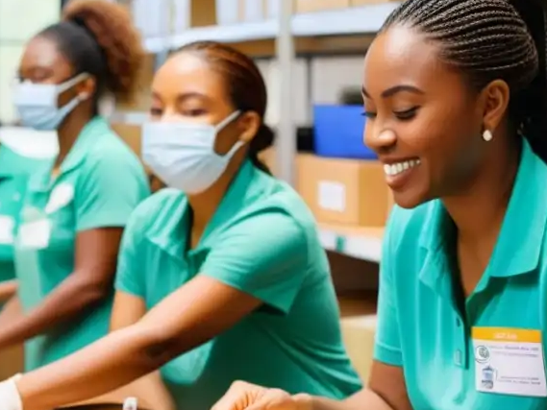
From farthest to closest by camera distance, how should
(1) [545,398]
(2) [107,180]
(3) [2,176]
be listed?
(3) [2,176], (2) [107,180], (1) [545,398]

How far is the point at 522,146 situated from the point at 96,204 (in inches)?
51.3

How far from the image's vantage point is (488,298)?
1.45 metres

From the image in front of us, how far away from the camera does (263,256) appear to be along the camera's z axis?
76.5 inches

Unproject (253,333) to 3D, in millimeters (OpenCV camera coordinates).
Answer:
(-32, 205, 2026)

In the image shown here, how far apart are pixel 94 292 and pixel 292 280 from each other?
2.21 ft

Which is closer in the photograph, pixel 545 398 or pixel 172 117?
pixel 545 398

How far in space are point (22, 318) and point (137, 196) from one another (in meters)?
0.34

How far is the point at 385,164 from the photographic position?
1.42 metres

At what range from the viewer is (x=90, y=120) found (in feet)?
9.48

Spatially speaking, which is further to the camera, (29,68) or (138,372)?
(29,68)

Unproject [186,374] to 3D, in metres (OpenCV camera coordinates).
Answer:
(-0.14, 0.28, 2.09)

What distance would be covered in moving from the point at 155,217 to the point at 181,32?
7.47 feet

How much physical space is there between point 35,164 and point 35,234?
0.65 metres

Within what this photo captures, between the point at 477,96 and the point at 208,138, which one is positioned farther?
the point at 208,138

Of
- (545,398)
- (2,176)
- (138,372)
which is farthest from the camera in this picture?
(2,176)

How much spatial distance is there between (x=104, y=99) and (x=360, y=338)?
0.82 metres

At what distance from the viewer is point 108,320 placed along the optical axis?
102 inches

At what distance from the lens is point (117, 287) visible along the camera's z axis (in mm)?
2288

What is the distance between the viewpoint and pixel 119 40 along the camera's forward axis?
300 centimetres

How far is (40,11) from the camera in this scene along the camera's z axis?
631cm

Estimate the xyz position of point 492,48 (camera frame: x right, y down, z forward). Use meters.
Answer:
(0.24, -0.17, 1.40)

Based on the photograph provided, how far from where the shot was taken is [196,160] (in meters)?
2.17
